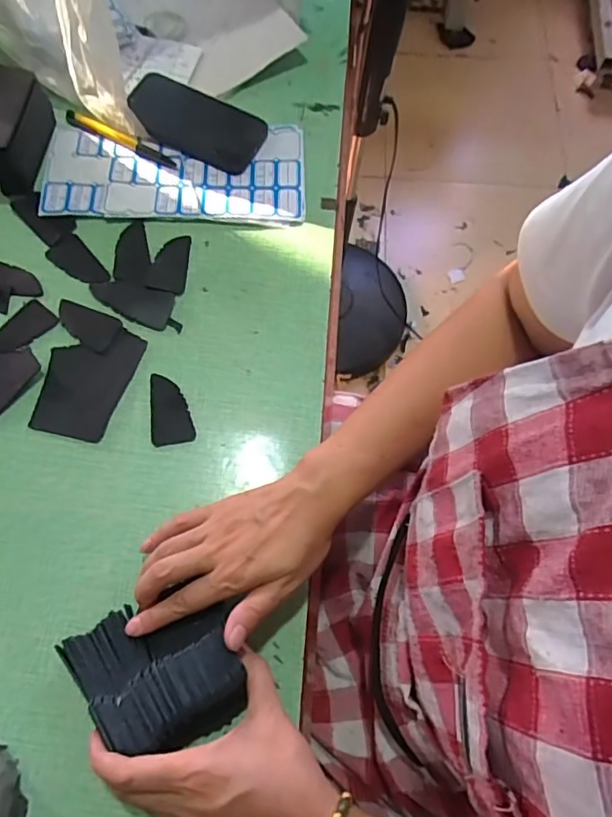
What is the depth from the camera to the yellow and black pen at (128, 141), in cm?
56.7
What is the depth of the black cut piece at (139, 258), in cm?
52.3
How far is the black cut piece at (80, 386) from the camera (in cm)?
48.1
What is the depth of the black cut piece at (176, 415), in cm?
47.3
